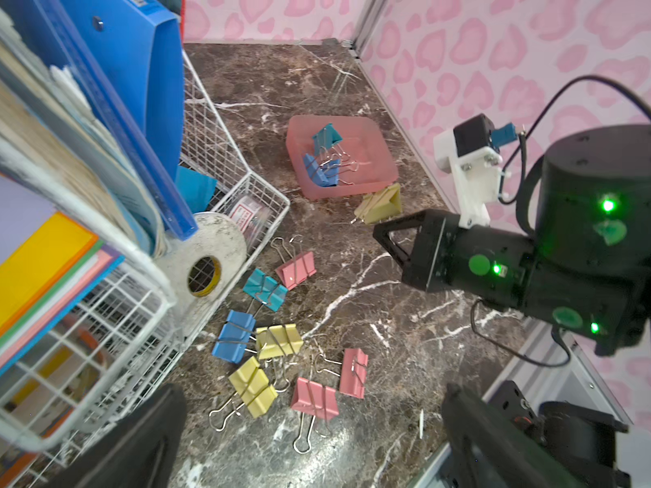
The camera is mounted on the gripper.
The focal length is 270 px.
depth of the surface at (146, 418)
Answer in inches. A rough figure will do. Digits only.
3

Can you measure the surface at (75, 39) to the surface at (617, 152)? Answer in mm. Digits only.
287

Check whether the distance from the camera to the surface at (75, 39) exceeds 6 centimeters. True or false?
true

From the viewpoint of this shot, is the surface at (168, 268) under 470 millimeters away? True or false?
true

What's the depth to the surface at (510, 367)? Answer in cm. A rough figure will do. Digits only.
48

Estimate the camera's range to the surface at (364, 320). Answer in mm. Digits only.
398

